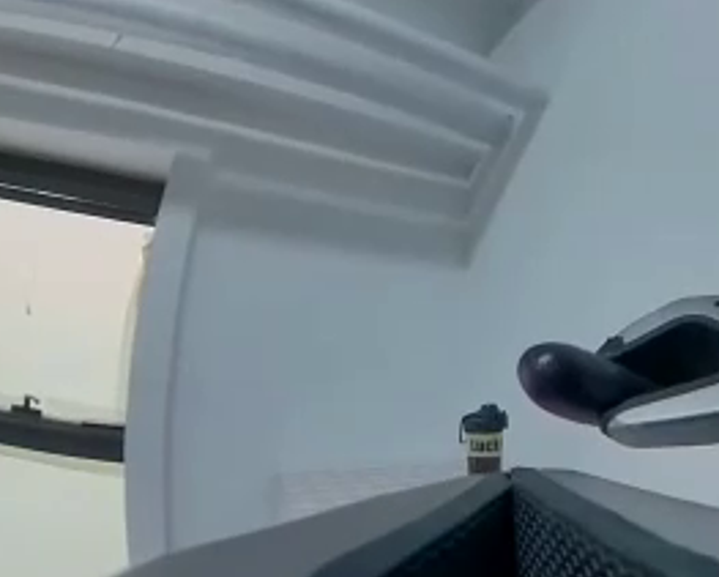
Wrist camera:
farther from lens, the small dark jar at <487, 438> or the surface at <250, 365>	The surface at <250, 365>
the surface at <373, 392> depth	1.40 metres
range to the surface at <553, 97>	1.11 metres
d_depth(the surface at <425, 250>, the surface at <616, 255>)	0.72 metres
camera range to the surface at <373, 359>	1.42 metres
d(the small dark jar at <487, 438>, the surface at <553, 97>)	1.03 metres
